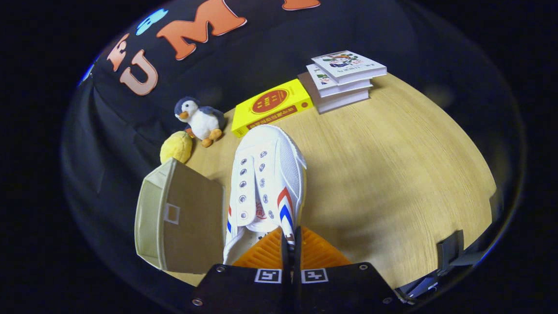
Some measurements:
Between the beige storage box near (179, 219) and the plush penguin near (200, 121), the nearer to the camera turns out to be the beige storage box.
The 3D distance between the plush penguin near (200, 121) and the wooden table near (388, 185) comes to 57.8 centimeters.
The estimated depth of the yellow book near (270, 106) from the camera is 45.4 centimeters.
The wooden table near (388, 185) is at a depth of 21.4 centimeters.
The z-distance from the camera to the yellow plush ball near (176, 147) is 52.1 centimeters.
The camera depth at pixel (377, 139) is 27.6 centimeters.
